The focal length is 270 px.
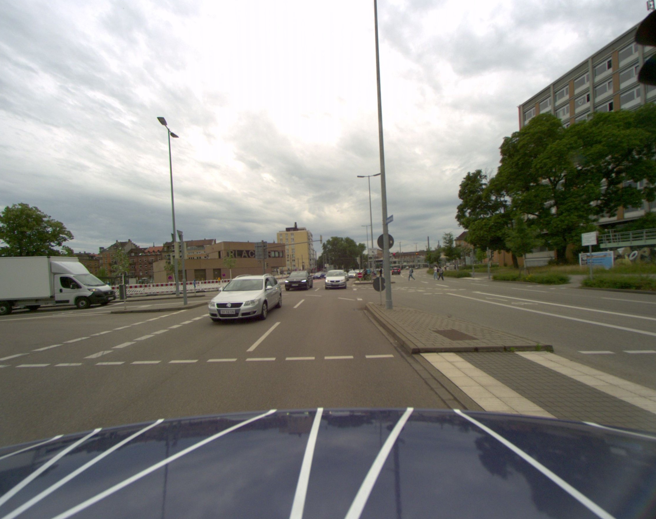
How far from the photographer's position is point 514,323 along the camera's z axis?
8.27m

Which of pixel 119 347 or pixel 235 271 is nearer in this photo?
pixel 119 347

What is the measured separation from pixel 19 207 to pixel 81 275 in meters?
71.0

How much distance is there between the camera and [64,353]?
230 inches

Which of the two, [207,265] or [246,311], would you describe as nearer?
[246,311]

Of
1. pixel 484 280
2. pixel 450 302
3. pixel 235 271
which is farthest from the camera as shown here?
pixel 235 271

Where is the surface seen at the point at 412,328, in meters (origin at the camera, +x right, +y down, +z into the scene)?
(2.26, 1.88, 7.11)

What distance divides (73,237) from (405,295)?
82979mm

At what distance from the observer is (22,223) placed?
56.2m

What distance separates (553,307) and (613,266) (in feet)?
68.8

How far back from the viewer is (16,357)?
5.85m

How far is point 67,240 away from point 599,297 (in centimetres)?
9277

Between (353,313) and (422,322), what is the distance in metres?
3.18

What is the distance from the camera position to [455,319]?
29.6ft

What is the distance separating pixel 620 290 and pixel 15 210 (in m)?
94.6

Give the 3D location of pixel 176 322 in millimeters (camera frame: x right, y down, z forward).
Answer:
(-5806, 2415, 9877)

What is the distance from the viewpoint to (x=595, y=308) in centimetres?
1045

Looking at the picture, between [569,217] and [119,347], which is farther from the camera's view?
[569,217]

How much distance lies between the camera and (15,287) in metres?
14.5

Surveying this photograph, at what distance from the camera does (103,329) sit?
8.91m

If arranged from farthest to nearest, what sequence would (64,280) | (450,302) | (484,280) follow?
(484,280)
(64,280)
(450,302)

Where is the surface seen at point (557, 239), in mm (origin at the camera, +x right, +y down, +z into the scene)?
(26130, -2159, 31341)

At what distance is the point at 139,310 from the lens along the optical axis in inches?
525
